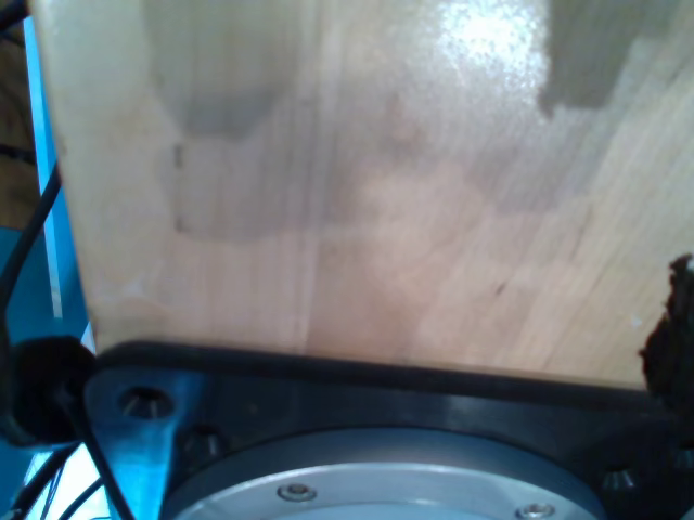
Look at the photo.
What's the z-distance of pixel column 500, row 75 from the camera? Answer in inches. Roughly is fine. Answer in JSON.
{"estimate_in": 4}
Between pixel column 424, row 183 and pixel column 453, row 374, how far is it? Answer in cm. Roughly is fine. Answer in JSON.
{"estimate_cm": 5}
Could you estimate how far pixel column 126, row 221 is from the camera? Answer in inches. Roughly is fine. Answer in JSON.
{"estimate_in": 4}
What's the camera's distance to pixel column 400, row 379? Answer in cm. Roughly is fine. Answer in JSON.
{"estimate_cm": 14}
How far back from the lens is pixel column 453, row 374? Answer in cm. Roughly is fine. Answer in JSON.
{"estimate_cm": 14}
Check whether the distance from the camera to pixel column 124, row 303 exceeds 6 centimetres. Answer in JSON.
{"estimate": true}
